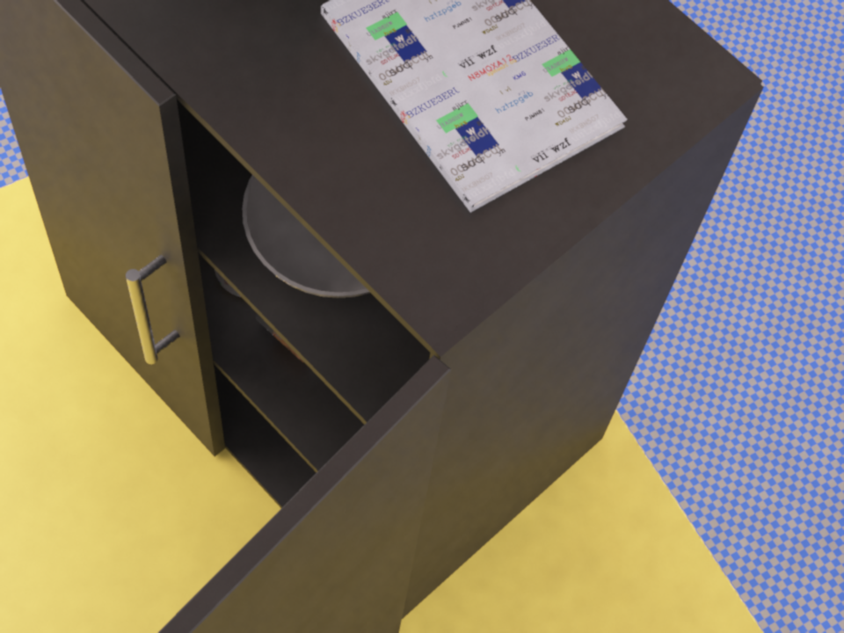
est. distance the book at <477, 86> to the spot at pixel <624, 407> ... 4.7 feet
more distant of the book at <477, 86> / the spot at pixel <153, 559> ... the spot at pixel <153, 559>
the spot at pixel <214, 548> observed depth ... 5.1 feet
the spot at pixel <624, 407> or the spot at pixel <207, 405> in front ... the spot at pixel <207, 405>
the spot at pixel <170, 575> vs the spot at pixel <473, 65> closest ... the spot at pixel <473, 65>
